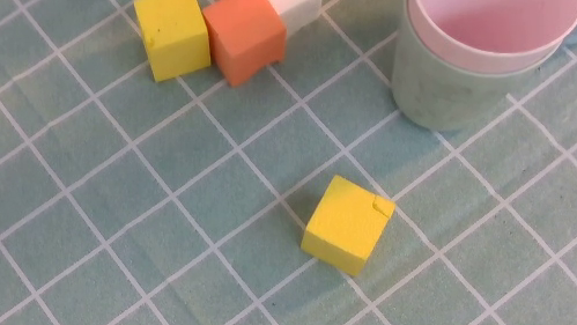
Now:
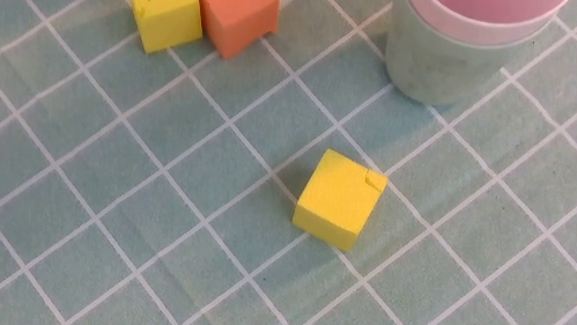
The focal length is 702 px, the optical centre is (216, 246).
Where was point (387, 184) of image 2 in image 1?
[395, 209]
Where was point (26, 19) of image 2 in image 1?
[38, 49]
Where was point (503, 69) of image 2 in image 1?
[509, 96]
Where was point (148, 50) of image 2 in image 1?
[158, 79]
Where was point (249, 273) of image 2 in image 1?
[258, 298]
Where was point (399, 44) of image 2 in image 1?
[405, 72]
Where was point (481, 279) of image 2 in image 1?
[490, 303]
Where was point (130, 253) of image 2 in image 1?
[139, 279]
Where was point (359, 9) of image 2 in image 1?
[365, 38]
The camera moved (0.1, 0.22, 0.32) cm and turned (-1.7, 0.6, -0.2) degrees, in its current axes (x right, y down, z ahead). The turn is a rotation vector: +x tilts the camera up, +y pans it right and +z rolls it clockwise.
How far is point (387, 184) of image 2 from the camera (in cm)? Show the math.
In image 1: (395, 209)
Lens distortion: small
Without the rotation = (395, 209) rotated by (1.7, -0.6, 0.2) degrees = (388, 189)
Disparity in y = 189 − 184 = 5 px, too small to triangulate
Estimated depth ≈ 39.3 cm
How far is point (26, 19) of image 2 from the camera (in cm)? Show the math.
In image 1: (38, 49)
Lens distortion: small
Without the rotation = (38, 49) rotated by (1.7, -0.6, 0.2) degrees = (29, 25)
Disparity in y = 25 − 19 = 6 px, too small to triangulate
Estimated depth ≈ 42.9 cm
